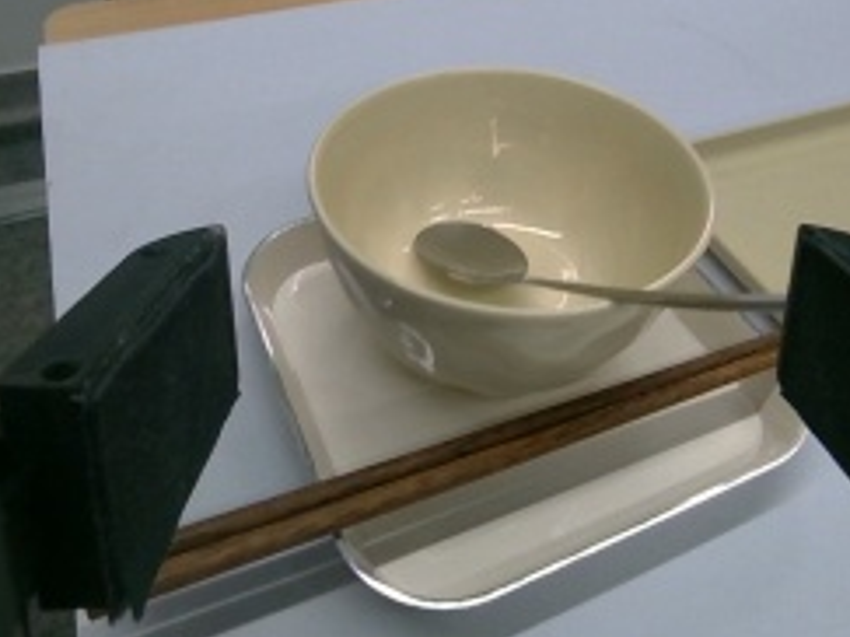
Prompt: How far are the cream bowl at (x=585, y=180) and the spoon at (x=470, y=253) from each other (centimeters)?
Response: Best guess: 5.0 cm.

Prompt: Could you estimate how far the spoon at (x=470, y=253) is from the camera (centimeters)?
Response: 26.8 cm.

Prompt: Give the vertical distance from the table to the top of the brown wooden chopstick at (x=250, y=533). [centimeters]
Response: It reaches 2.0 cm.

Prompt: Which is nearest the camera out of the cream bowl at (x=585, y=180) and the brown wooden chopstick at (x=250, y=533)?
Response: The brown wooden chopstick.

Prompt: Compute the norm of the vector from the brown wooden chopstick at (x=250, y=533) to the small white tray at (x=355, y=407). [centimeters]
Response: The distance is about 5.5 cm.

